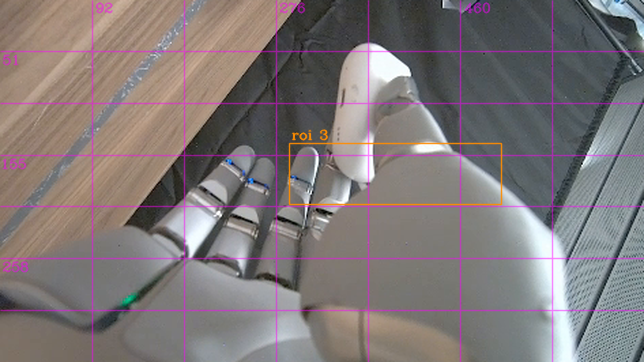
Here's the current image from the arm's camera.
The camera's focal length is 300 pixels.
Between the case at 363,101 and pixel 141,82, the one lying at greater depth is pixel 141,82.
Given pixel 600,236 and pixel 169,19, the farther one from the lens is pixel 600,236.
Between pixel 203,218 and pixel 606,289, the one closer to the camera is pixel 203,218.
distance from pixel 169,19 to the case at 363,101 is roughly 31.1 cm
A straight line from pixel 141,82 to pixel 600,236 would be 196.4 cm long.
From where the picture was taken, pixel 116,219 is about 48.9 cm away.
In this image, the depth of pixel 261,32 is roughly 59.4 cm.
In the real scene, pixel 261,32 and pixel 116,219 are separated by 41.1 cm, point to point.
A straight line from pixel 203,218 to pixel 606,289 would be 182.7 cm long.
